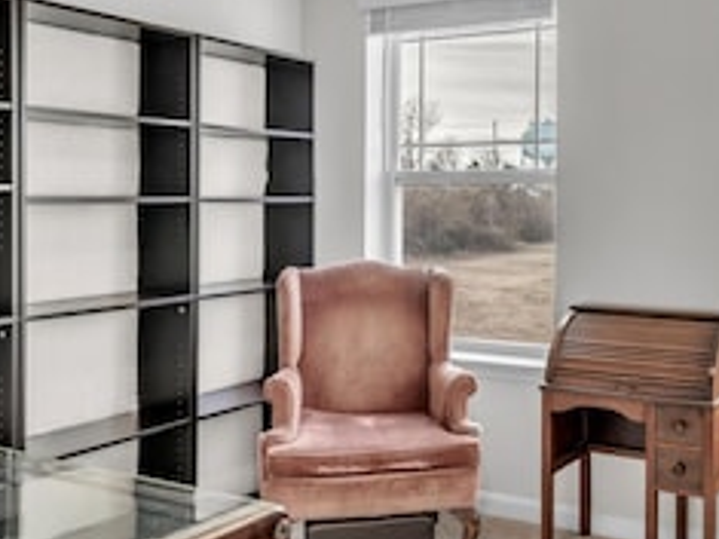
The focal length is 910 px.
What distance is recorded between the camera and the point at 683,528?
330cm

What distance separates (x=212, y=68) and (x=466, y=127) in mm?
1115

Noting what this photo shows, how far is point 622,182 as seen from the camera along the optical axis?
3.51 meters

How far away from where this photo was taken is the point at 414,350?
3.61 m

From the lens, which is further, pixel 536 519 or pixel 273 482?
pixel 536 519

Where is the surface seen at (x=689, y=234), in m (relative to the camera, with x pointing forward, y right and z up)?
(3.36, 1.28, 0.14)

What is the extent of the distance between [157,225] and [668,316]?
2.01 m

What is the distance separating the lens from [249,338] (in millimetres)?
4244

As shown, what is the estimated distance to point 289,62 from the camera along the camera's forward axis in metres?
4.18

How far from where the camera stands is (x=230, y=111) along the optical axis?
160 inches

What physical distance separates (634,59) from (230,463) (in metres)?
2.43

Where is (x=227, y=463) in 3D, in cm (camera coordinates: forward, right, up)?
(414, -53, -82)

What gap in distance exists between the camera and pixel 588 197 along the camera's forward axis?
3.61 m

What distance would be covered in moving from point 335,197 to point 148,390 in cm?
122

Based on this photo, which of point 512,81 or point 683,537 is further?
point 512,81

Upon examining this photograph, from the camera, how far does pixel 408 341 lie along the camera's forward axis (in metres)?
3.61

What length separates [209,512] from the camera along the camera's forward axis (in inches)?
41.7

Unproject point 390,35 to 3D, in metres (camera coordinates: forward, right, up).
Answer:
(4.16, 0.16, 1.08)

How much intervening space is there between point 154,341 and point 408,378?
100 centimetres

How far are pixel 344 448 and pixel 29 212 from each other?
4.54ft

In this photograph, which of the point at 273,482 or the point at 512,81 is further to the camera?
the point at 512,81
